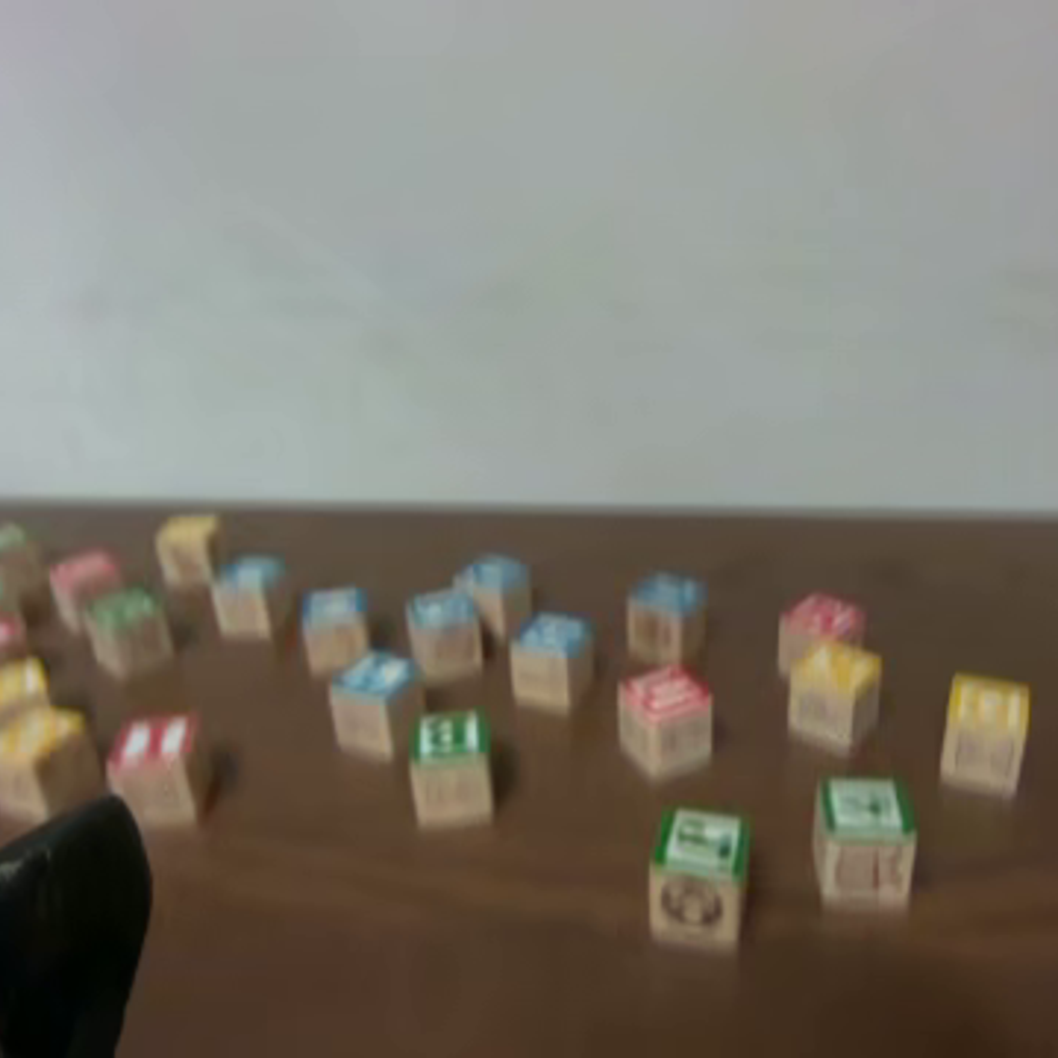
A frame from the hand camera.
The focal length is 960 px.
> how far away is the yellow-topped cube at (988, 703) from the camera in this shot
Around 38.5 centimetres
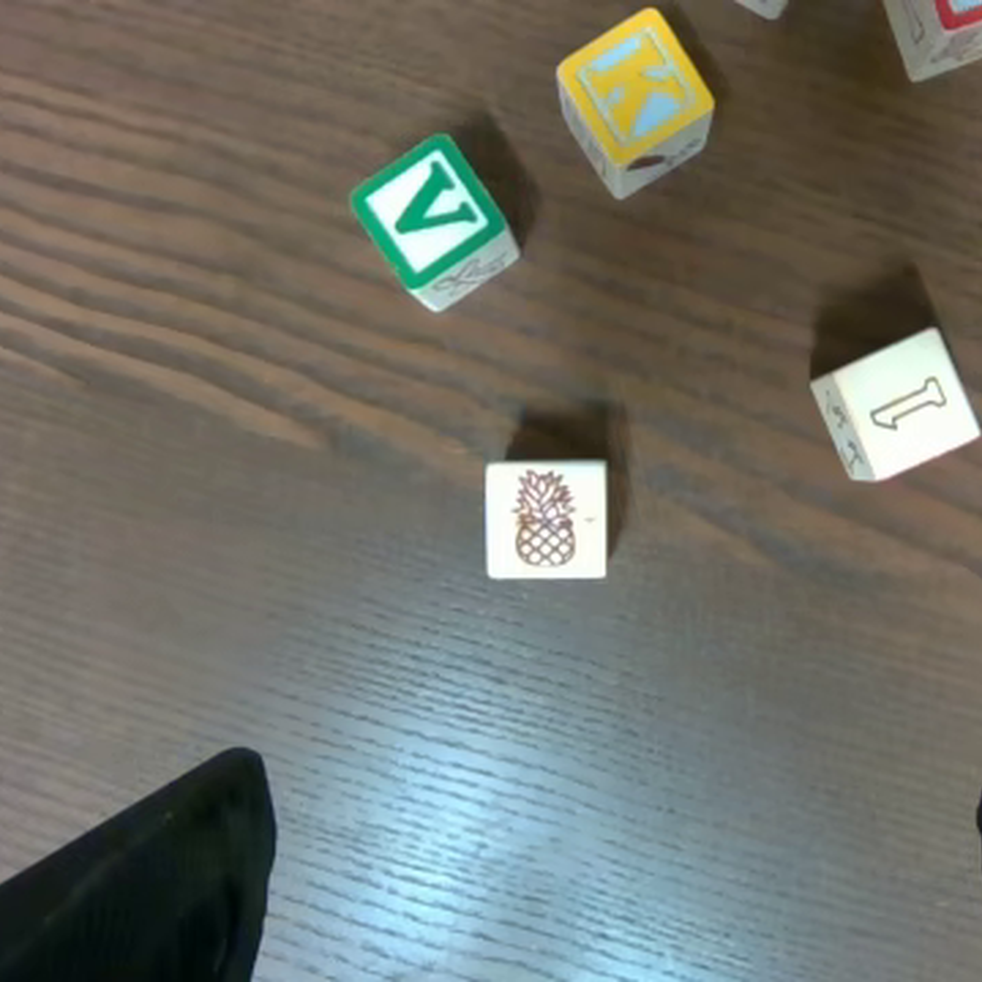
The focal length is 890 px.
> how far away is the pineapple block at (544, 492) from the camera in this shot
Around 22.3 centimetres
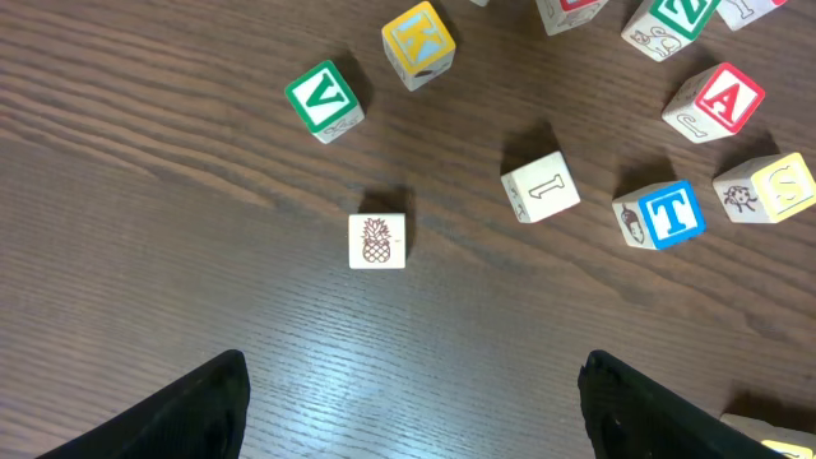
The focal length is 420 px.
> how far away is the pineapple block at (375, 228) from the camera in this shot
Around 22.2 centimetres
